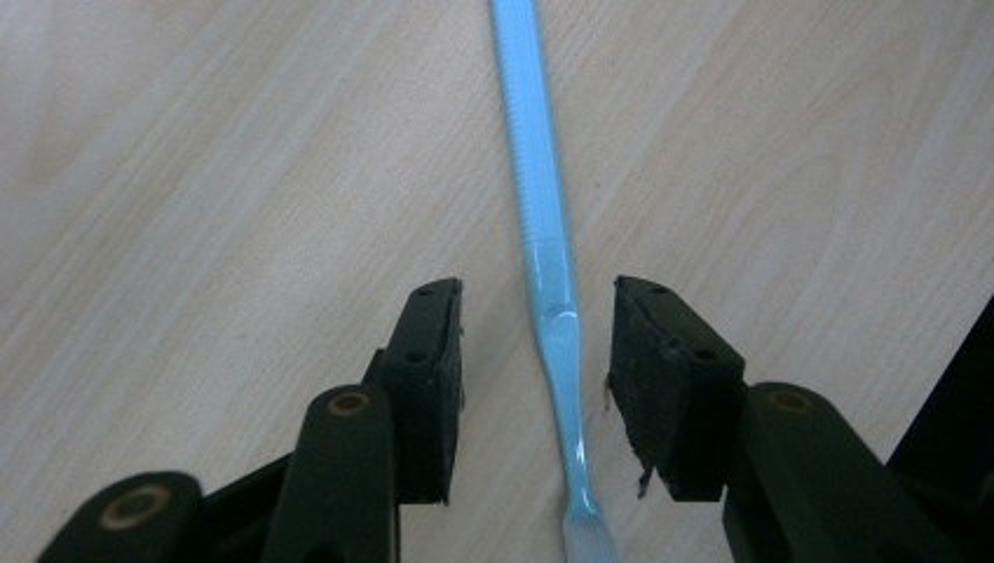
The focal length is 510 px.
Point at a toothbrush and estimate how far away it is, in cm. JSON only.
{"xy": [589, 538], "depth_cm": 14.2}
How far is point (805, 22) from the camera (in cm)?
15.1
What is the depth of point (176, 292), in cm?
14.1
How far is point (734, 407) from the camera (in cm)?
7.2
